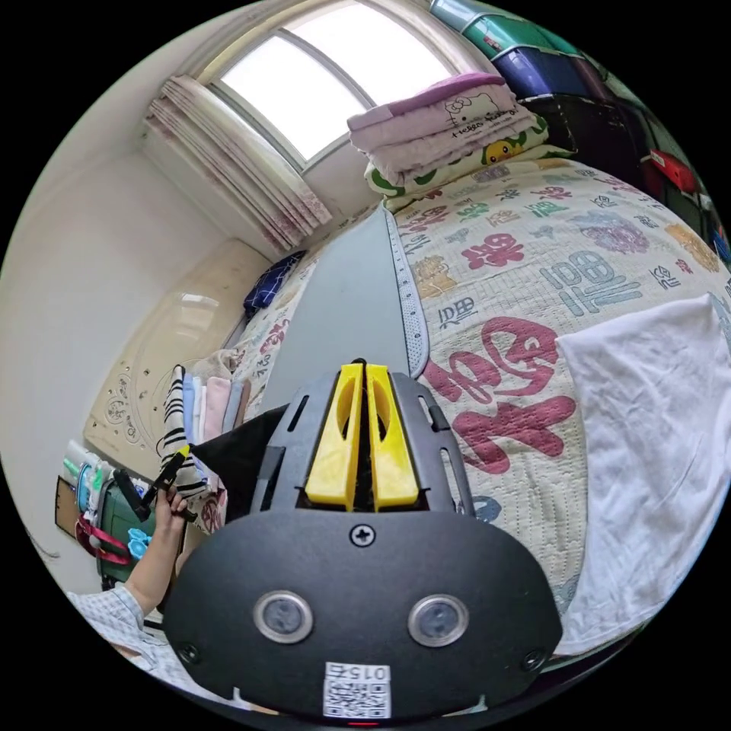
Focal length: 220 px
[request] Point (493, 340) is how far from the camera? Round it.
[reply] 29 cm
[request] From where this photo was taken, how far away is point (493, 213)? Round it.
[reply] 44 cm
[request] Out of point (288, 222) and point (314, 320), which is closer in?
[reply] point (314, 320)
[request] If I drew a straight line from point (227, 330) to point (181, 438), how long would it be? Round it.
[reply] 122 cm
